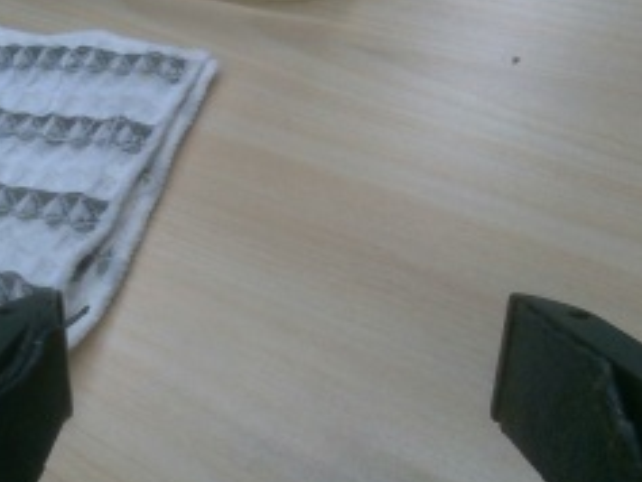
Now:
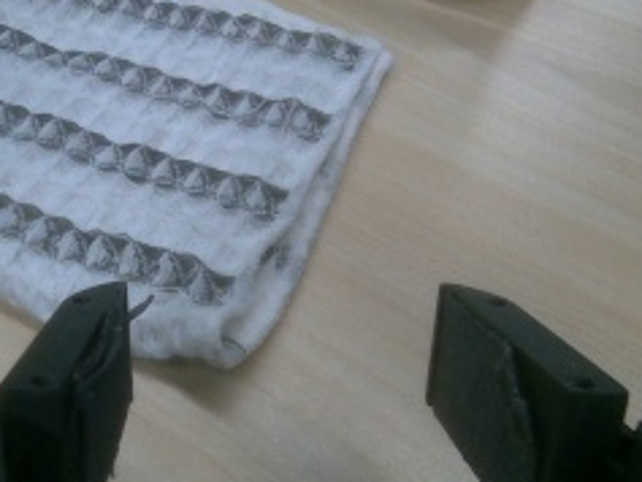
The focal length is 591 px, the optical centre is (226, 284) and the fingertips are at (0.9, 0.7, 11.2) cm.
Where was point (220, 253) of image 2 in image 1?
[40, 266]
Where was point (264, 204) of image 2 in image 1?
[87, 216]
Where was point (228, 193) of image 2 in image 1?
[56, 211]
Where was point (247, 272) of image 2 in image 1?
[64, 280]
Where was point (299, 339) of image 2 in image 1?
[122, 338]
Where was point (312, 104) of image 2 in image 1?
[137, 118]
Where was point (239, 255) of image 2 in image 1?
[58, 266]
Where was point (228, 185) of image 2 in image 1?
[56, 204]
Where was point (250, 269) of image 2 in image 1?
[66, 277]
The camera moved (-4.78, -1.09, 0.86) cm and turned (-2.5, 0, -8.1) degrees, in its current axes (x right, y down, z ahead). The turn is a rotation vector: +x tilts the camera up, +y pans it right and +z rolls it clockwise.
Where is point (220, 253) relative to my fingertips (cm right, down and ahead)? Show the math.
Same point in image 1: (40, 266)
Lens distortion: small
Corrected for the turn = (40, 266) rotated by (2.5, 0, 8.1) degrees = (46, 214)
Shift in x = 46 - 220 = -174 px
Pixels from centre = 46 - 226 = -180 px
Depth = (focal length · move right - pixels from centre · move ahead) / shift = (591 · (-4.78) - (-180) · 0.86) / (-174) = (-2824.98 - (-154.8)) / (-174) = -2670.18 / (-174) = 15.3 cm
Right of the camera = (x - centre x) · depth / focal length = (220 - 226) · 15.3 / 591 = -0.2 cm
Down from the camera = (y - centre y) · depth / focal length = (253 - 284) · 15.3 / 591 = -0.8 cm
Offset = (right, down, depth) - fingertips = (-0.2, -0.8, 15.3) - (0.9, 0.7, 11.2) = (-1.1, -1.5, 4.1) cm
Would the fingertips close on that exact spot? no
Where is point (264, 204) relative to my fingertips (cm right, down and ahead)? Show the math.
Same point in image 1: (87, 216)
Lens distortion: small
Corrected for the turn = (87, 216) rotated by (2.5, 0, 8.1) degrees = (99, 171)
Shift in x = 99 - 264 = -165 px
Pixels from centre = 99 - 226 = -127 px
Depth = (focal length · move right - pixels from centre · move ahead) / shift = (591 · (-4.78) - (-127) · 0.86) / (-165) = (-2824.98 - (-109.22)) / (-165) = -2715.76 / (-165) = 16.5 cm
Right of the camera = (x - centre x) · depth / focal length = (264 - 226) · 16.5 / 591 = 1.1 cm
Down from the camera = (y - centre y) · depth / focal length = (204 - 284) · 16.5 / 591 = -2.2 cm
Offset = (right, down, depth) - fingertips = (1.1, -2.2, 16.5) - (0.9, 0.7, 11.2) = (0.2, -2.9, 5.3) cm
Would the fingertips close on that exact spot? no
